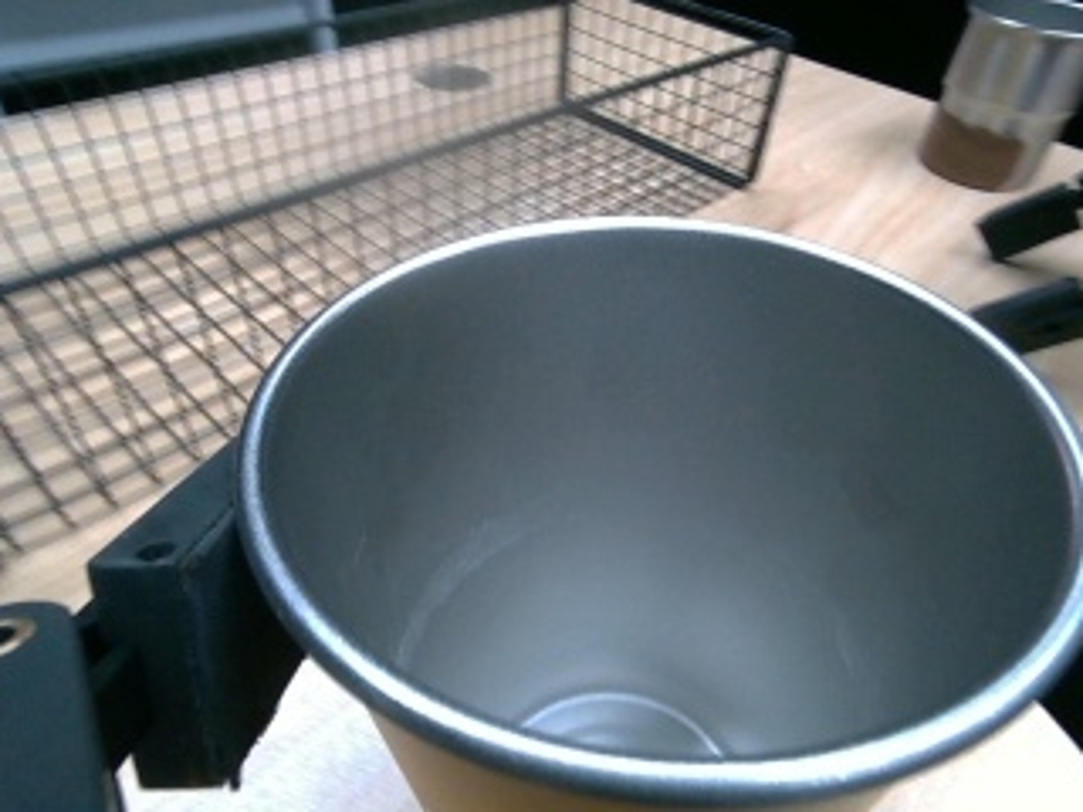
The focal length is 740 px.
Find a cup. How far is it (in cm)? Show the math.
Location: (1033, 45)
Endpoints: (948, 67), (1072, 111)
Apparent span = √((1072 - 948)² + (111 - 67)²) = 132 px
Physical span ≈ 6.7 cm
Distance = focal length × physical span / apparent span = 740 × 6.7 / 132 = 37.6 cm
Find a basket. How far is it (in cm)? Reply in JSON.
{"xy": [116, 211], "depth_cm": 33.9}
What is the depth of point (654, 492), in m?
0.117
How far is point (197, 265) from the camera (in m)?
0.309
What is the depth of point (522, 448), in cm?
10.7
